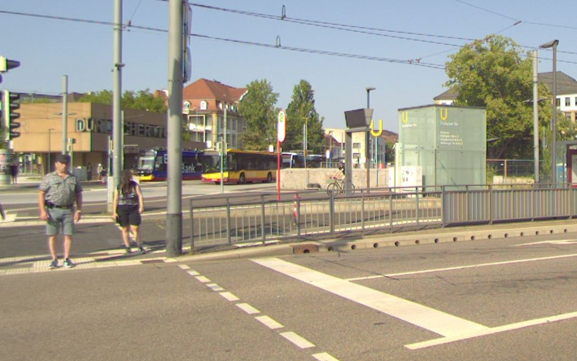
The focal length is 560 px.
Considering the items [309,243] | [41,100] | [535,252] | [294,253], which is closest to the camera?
[535,252]

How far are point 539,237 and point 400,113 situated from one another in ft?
55.0

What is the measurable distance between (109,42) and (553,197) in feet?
49.6

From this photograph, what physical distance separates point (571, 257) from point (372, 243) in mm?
3910

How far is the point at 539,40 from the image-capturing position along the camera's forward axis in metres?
14.3

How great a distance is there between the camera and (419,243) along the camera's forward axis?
10904 mm

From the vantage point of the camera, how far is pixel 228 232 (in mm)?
12795

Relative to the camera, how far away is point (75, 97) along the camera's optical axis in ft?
197

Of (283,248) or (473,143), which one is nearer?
(283,248)

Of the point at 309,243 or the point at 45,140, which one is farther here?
the point at 45,140

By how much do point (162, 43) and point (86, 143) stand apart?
172ft

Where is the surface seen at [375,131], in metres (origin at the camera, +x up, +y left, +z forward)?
(3.13, -5.75, 36.57)

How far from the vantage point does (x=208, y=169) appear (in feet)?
162

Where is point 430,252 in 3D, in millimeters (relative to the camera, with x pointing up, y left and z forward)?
(-1186, -2403, 9327)

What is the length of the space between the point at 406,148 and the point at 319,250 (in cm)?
1792

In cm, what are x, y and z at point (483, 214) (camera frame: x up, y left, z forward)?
(-82, -475, 1318)

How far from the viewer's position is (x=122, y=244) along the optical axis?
11279mm

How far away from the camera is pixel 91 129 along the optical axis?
198 feet

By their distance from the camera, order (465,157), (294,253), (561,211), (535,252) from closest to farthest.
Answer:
(535,252)
(294,253)
(561,211)
(465,157)

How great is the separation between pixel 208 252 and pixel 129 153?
60.6 metres

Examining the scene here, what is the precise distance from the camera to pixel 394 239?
11.5 meters

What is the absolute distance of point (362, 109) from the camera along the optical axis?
21.9 m

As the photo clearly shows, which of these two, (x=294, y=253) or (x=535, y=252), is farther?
(x=294, y=253)
